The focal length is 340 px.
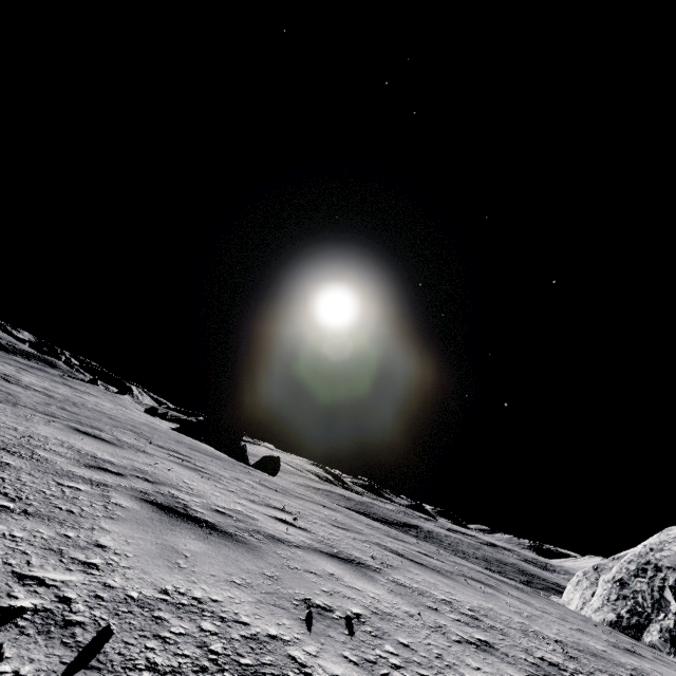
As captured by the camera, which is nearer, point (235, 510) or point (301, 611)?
point (301, 611)

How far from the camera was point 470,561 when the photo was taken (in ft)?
172

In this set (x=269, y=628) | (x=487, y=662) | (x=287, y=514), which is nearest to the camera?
(x=269, y=628)

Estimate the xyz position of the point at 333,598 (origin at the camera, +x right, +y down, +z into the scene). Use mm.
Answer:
(-33, 1811, 2352)

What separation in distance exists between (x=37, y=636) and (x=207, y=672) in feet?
1.85

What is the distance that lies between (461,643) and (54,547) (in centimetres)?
269

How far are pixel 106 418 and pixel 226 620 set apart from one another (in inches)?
446

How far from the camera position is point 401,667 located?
1746 millimetres

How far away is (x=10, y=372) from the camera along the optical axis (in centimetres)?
1736

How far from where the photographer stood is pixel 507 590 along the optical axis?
6.54m

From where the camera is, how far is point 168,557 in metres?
2.04

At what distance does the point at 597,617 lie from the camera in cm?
1052

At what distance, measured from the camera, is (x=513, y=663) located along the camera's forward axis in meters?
2.46

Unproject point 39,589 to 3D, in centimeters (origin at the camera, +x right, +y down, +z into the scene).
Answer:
(-116, 98, 131)

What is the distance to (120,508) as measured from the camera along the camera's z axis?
102 inches

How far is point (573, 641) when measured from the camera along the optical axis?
13.6ft

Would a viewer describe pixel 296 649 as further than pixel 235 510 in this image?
No

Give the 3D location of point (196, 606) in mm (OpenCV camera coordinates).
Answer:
(-669, 1275, 1603)

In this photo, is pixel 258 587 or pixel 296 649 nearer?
pixel 296 649

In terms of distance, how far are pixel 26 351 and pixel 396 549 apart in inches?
2916

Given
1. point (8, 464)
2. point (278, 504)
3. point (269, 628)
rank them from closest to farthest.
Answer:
point (269, 628)
point (8, 464)
point (278, 504)

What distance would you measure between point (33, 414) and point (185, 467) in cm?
272

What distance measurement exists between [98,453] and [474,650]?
15.4 feet
